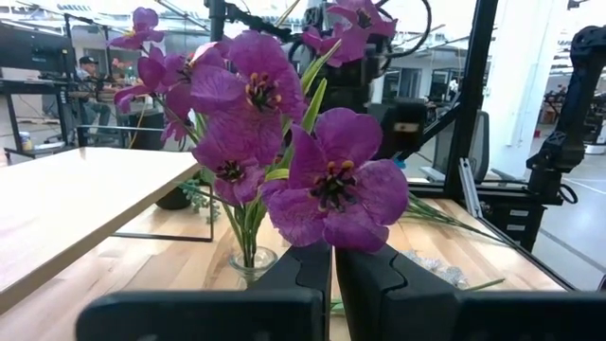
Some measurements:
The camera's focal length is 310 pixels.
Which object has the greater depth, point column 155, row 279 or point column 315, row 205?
Point column 155, row 279.

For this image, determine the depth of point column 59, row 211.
About 24.2 centimeters.

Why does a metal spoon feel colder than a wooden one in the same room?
Metal conducts heat away from your hand faster than wood does.

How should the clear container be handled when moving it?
Gently, keeping it upright

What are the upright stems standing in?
A small clear glass vase

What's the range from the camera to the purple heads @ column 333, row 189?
About 9.0 centimeters.

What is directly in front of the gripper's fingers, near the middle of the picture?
A purple flower

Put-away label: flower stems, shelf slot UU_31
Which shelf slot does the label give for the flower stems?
UU_31

